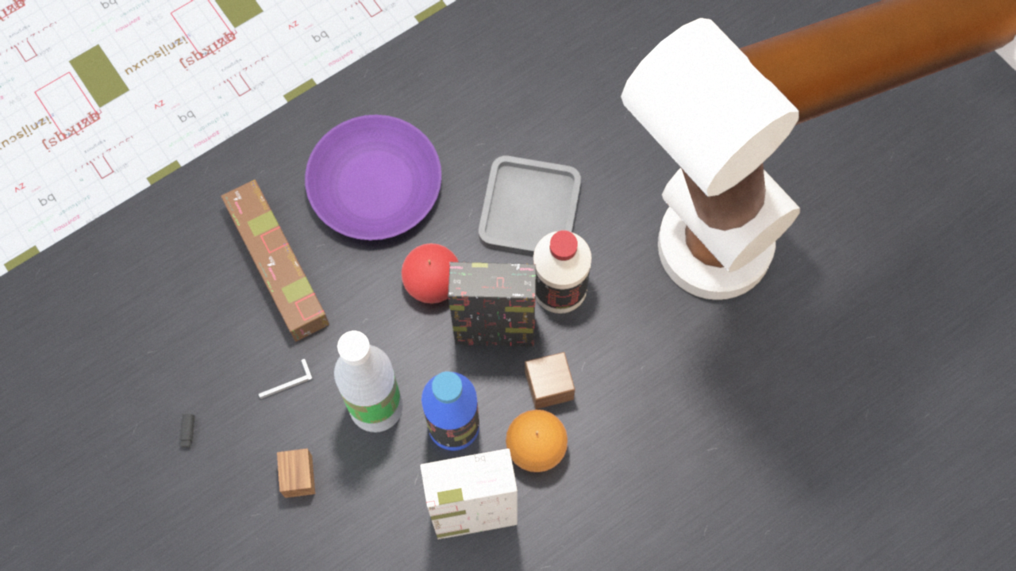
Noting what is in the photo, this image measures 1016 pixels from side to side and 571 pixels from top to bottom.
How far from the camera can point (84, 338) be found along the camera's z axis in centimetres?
159.2

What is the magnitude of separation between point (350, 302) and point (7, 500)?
17.07 inches

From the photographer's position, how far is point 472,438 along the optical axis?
1537 millimetres

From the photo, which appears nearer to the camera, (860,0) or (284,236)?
(284,236)

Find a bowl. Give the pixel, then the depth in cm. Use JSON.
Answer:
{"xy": [373, 177], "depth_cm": 165.3}

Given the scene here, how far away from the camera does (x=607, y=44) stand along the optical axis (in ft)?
5.63

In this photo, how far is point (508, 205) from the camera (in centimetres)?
164.1

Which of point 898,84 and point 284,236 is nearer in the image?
point 898,84

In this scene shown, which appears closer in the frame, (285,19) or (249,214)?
(249,214)

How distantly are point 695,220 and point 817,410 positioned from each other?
0.27 metres

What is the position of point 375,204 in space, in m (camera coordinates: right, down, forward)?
(-0.156, -0.096, 1.641)

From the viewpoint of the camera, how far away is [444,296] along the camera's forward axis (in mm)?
1568

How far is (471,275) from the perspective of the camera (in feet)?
4.71

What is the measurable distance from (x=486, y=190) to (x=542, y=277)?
184 mm

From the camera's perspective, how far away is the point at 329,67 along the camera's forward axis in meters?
2.40

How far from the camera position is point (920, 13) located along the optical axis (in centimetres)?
122.9

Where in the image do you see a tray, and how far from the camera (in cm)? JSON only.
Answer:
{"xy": [527, 203], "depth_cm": 164.2}

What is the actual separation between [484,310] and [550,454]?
171mm

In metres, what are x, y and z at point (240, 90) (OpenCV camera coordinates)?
(-0.458, -0.334, 2.391)
